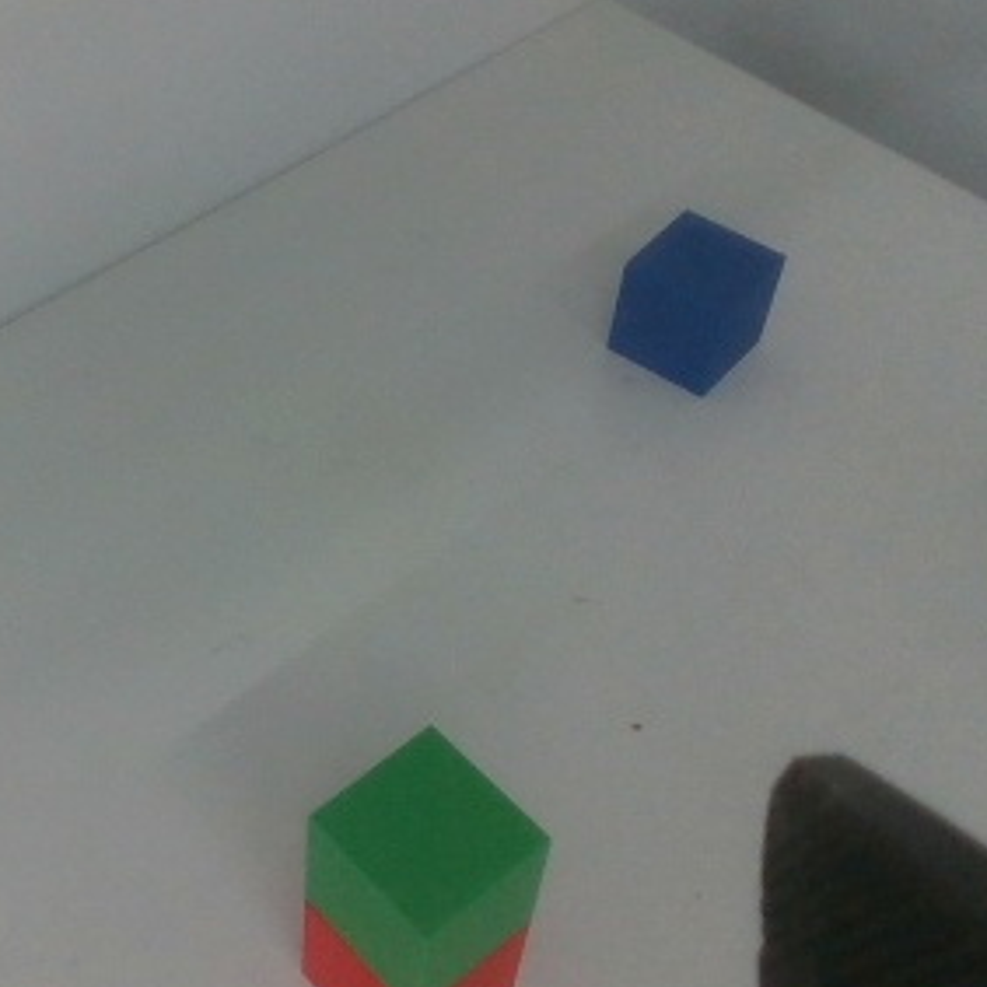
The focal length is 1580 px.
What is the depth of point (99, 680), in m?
0.623
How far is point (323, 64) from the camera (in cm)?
75.8
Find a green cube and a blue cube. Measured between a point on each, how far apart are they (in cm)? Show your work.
Green cube: at (428, 848), depth ~ 43.8 cm
Blue cube: at (701, 281), depth ~ 68.9 cm
Offset across the image ~ 24.0 cm
Depth offset = 68.9 - 43.8 = 25.1 cm
Straight-line distance = sqrt(offset across the image**2 + depth offset**2) = sqrt(24.0**2 + 25.1**2) = 34.7 cm
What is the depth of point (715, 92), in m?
0.877
